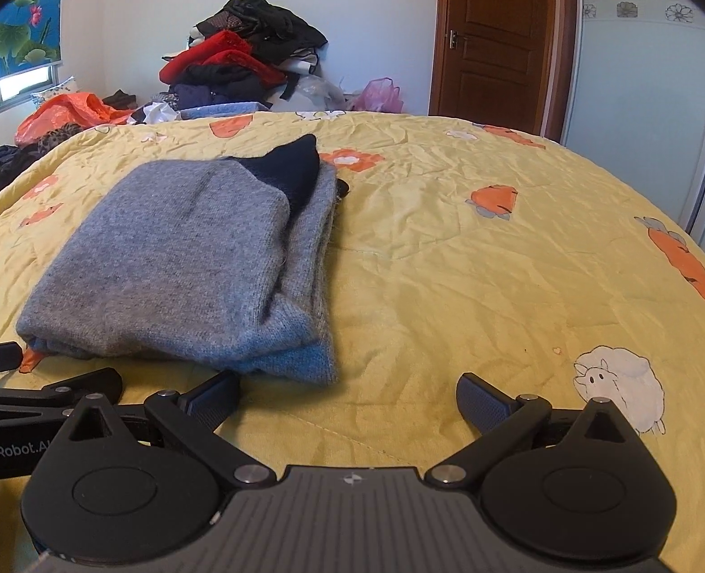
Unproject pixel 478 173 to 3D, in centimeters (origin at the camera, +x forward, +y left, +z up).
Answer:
(38.6, -15.9, 14.3)

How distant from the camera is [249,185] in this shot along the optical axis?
0.768ft

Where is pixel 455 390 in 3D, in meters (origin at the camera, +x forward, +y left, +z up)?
(0.147, -0.049, -0.049)

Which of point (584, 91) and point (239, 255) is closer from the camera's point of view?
point (239, 255)

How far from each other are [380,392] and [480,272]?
4.74 inches

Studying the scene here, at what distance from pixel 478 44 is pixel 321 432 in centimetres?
253.6

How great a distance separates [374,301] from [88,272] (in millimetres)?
181

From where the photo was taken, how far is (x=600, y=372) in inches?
5.80

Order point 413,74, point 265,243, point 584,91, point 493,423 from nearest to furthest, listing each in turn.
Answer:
point 493,423, point 265,243, point 584,91, point 413,74

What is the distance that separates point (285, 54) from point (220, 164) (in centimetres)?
176.0

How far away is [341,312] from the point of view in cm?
18.4

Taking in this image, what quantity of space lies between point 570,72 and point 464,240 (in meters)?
1.376

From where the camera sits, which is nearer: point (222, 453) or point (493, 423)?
point (222, 453)

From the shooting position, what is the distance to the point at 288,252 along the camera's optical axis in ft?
0.579

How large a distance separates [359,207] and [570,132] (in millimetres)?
1334

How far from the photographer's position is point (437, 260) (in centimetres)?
22.9

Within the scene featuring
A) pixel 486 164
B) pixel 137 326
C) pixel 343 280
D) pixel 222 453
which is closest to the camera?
pixel 222 453

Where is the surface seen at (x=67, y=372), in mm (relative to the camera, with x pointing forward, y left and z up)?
(135, 163, -48)

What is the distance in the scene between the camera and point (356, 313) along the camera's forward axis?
18.4 centimetres

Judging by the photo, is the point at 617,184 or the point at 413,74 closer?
the point at 617,184

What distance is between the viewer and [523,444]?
0.221 feet

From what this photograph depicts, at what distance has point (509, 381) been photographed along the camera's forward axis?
0.489ft

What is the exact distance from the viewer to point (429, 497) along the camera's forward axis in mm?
50
